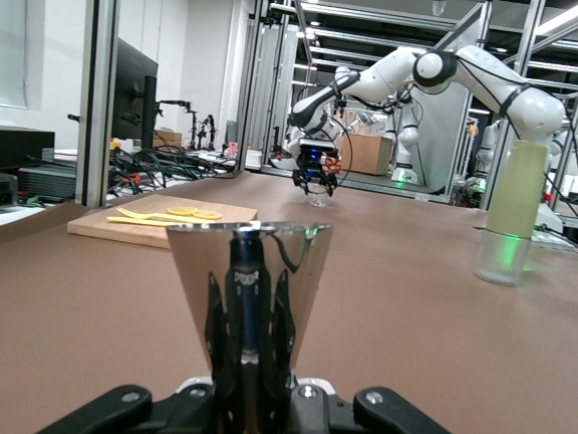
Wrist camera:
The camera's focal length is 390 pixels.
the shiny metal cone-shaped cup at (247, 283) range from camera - 0.101m
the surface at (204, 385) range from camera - 0.123m
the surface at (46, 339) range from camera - 0.301m
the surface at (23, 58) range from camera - 2.823m
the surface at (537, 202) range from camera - 0.620m
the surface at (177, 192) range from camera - 1.061m
